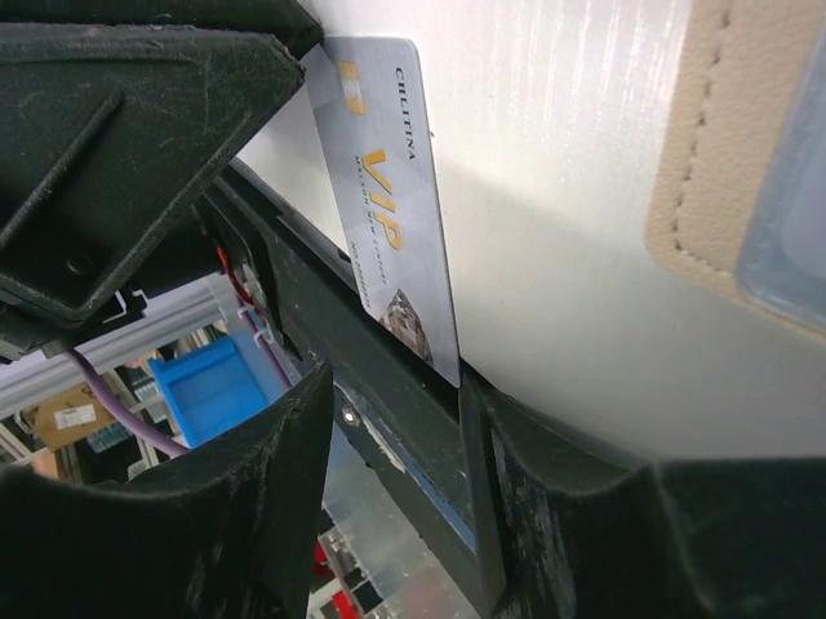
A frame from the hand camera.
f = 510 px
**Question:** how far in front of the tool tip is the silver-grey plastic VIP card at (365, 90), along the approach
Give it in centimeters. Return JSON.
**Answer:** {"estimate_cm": 3}

